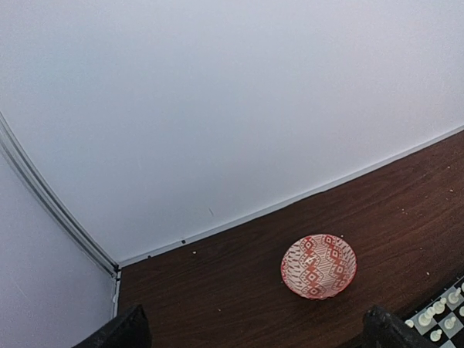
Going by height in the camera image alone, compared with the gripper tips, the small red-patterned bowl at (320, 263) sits higher.
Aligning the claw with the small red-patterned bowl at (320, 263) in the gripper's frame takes 11.1 cm to the right and 20.9 cm down.
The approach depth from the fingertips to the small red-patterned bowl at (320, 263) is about 27.6 cm.
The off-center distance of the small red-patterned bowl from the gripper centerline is 11.1 cm to the right.
